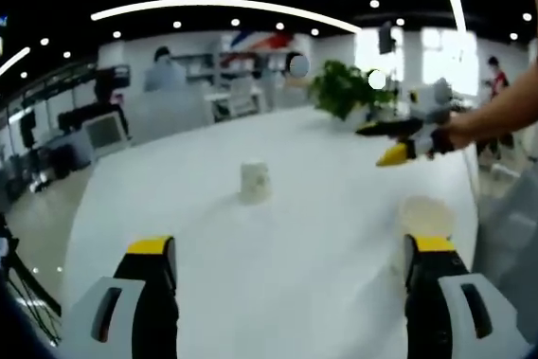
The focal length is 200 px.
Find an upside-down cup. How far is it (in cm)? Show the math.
Pixel: (255, 182)
Edges: (241, 182), (269, 182)
Size in the image = 269 - 241 = 28 px
Actual size: about 5.7 cm
Depth = focal length * actual size / size in the image = 200 * 5.7 / 28 = 40.7 cm
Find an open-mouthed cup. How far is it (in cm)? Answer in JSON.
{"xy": [426, 215], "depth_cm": 18.5}
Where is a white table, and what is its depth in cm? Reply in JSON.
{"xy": [274, 298], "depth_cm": 20.2}
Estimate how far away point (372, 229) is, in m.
0.305
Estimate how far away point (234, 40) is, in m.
4.827
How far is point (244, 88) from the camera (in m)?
2.801
